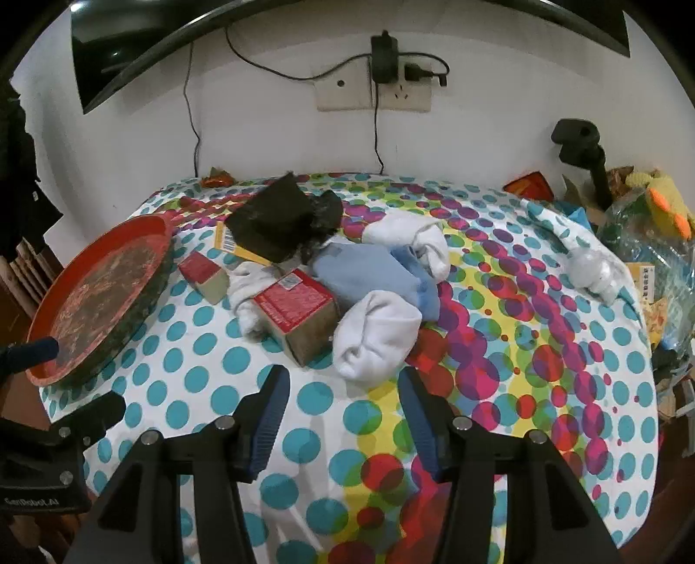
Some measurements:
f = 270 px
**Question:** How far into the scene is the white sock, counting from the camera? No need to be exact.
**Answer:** 15 cm.

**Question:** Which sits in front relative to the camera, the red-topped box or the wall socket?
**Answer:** The red-topped box.

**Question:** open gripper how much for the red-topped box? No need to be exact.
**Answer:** 4 cm.

